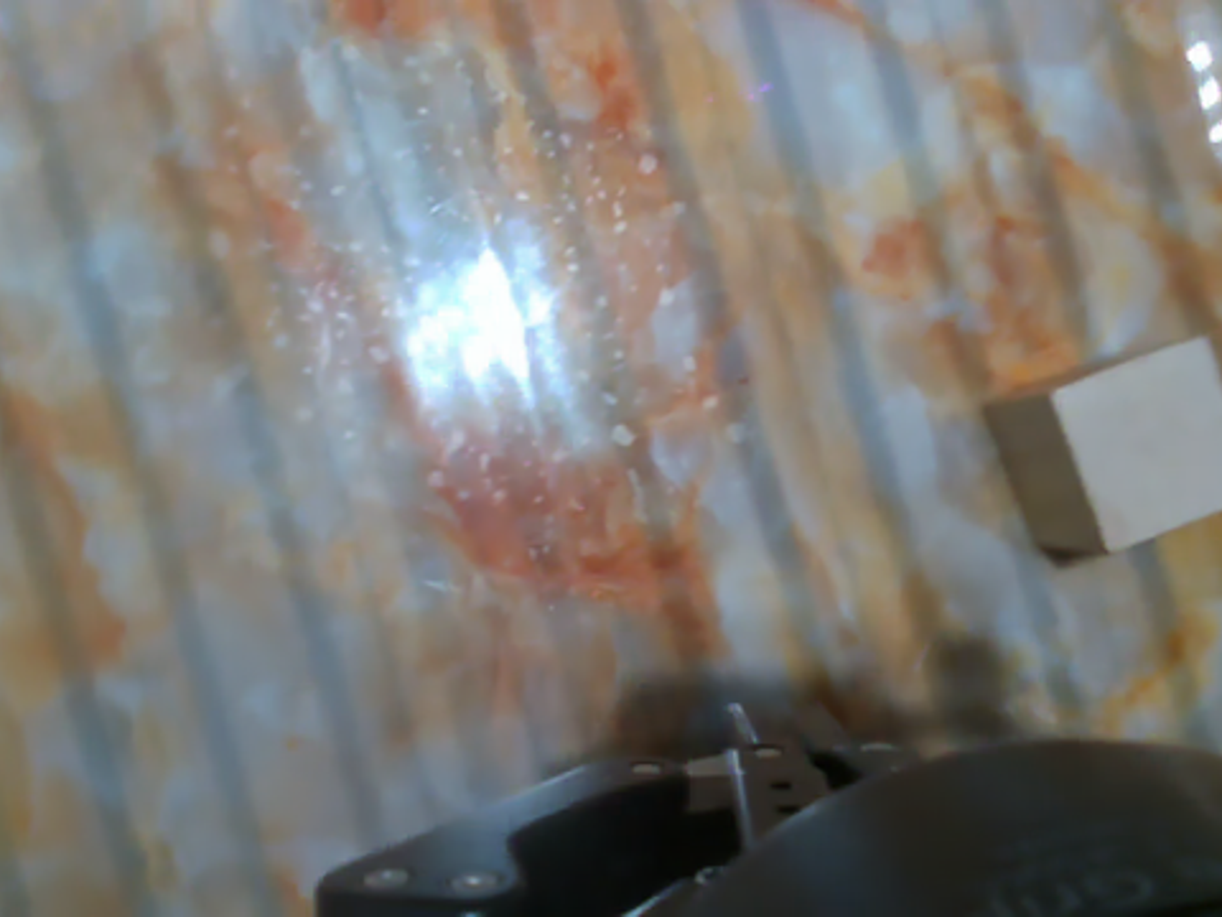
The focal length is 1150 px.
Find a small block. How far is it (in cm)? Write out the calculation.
Pixel: (1121, 444)
Edge pixels: (1095, 371), (1153, 535)
Span in pixels = sqrt((1153 - 1095)**2 + (535 - 371)**2) = 174 px
Physical span ~ 5.8 cm
Depth = focal length * physical span / span in pixels = 1150 * 5.8 / 174 = 38.3 cm
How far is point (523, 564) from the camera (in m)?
0.44
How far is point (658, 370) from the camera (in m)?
0.45
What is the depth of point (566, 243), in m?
0.45
